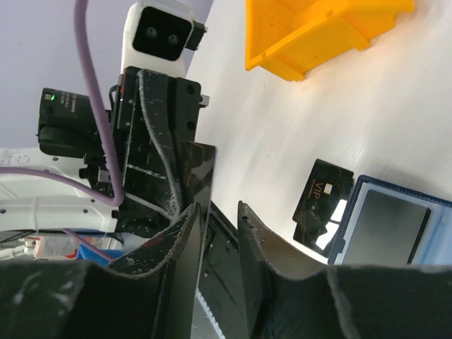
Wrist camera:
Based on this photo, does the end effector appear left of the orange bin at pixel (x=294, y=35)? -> yep
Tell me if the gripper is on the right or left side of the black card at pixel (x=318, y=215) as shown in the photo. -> left
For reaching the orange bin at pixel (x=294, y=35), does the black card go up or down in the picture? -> up
